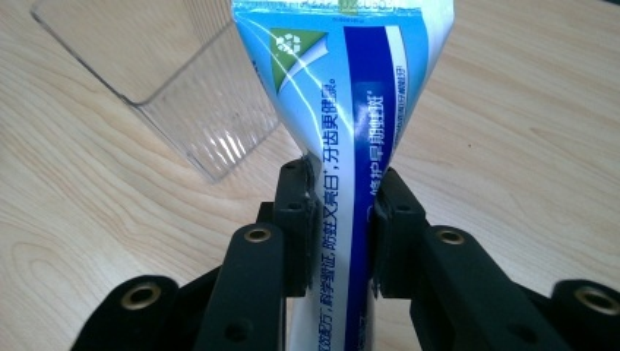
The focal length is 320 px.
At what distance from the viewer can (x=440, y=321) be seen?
65 mm

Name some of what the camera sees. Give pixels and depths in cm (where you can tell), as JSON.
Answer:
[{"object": "clear container", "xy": [182, 88]}, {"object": "tube", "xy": [351, 138], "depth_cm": 7.9}]

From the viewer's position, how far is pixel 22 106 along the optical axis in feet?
0.933

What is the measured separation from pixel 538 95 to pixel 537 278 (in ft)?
0.496

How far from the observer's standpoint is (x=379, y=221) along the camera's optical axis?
0.082 meters

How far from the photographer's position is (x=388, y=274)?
0.080 meters

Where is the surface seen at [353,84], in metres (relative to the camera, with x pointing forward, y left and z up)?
(0.076, -0.011, 0.022)

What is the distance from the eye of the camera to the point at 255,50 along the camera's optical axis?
7.9 cm

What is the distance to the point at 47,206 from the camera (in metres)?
0.242

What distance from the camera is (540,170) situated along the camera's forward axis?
233 mm

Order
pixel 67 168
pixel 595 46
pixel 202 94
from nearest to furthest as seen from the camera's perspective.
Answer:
pixel 202 94 → pixel 67 168 → pixel 595 46

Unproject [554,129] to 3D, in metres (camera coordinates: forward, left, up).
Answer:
(0.247, -0.193, 0.037)

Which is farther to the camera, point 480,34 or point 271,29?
point 480,34

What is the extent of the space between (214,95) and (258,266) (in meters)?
0.135

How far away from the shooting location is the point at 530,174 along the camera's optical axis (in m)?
0.232

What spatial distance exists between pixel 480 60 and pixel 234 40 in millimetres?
226

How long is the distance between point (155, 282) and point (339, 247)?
0.045 metres

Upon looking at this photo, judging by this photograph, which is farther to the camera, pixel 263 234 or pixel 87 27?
pixel 87 27
